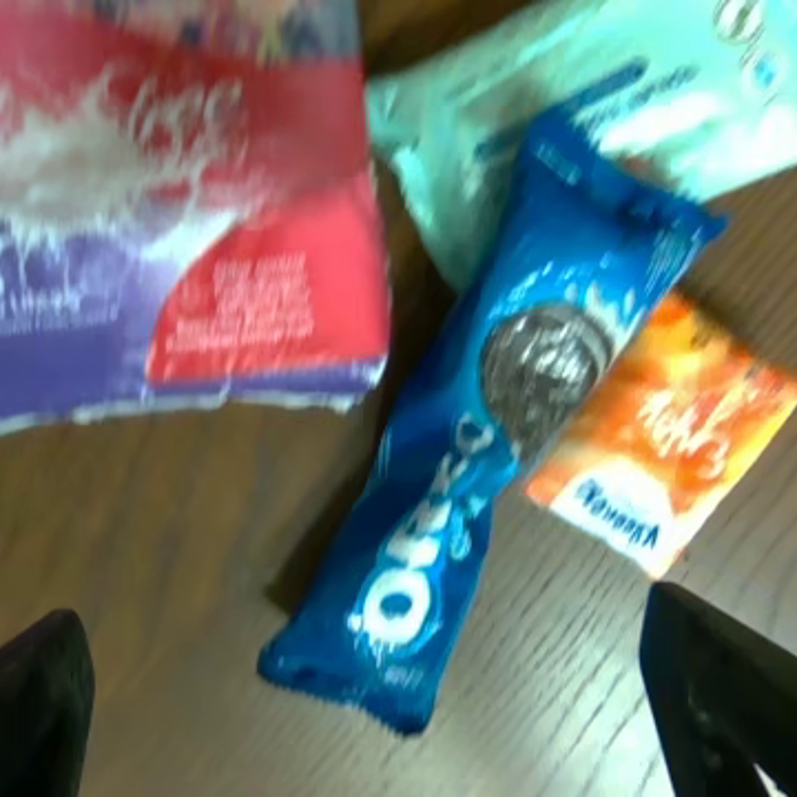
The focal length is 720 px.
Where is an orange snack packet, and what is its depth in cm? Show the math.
Location: (678, 421)
Endpoints: (593, 534), (738, 342)
Span in pixels = sqrt((738 - 593)^2 + (534 - 342)^2) = 241 px
Physical span: about 7.1 cm
Distance from the camera = focal length * physical span / span in pixels = 720 * 7.1 / 241 = 21.2 cm
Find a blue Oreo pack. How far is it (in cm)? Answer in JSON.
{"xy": [601, 244], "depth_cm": 19.6}
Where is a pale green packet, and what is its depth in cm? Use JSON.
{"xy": [709, 87], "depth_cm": 18.9}
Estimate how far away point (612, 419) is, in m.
0.214
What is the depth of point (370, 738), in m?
0.262
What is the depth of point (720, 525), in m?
0.241
